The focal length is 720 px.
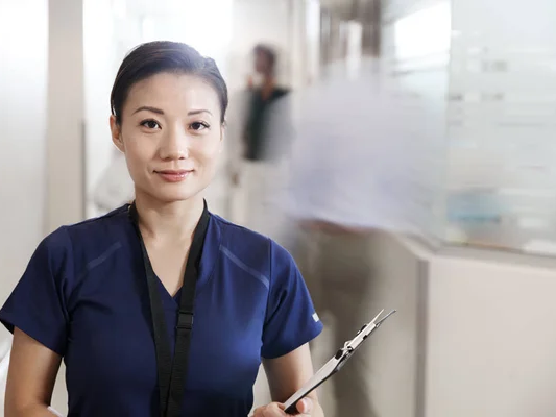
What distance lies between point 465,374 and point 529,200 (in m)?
0.39

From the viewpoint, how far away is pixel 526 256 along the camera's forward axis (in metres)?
1.51

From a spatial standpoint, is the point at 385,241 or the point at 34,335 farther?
the point at 385,241

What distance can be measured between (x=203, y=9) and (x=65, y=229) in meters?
0.66

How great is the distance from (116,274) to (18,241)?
1061mm

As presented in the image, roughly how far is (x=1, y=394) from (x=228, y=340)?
1040 millimetres

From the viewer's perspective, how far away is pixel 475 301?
1.51 meters

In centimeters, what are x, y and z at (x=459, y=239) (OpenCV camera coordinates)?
(39, 7, 155)

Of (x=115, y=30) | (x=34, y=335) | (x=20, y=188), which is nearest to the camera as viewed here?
(x=34, y=335)

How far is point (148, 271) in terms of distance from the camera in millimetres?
914

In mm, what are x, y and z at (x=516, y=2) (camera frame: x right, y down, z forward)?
(489, -422, 1485)

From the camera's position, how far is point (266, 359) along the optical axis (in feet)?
3.34

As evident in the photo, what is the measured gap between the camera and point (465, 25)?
1.52m

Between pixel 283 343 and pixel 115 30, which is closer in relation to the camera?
pixel 283 343

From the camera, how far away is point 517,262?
150 cm

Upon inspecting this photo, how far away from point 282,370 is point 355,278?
0.58 meters

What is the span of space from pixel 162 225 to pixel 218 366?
0.66 ft

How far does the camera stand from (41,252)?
2.94ft

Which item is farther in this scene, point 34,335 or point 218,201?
point 218,201

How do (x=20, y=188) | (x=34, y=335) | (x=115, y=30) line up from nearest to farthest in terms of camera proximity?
(x=34, y=335)
(x=115, y=30)
(x=20, y=188)

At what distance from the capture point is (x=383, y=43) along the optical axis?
1491 millimetres

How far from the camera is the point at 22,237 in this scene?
6.02ft

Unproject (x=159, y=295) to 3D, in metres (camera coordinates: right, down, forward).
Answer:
(-0.15, 0.11, 0.90)
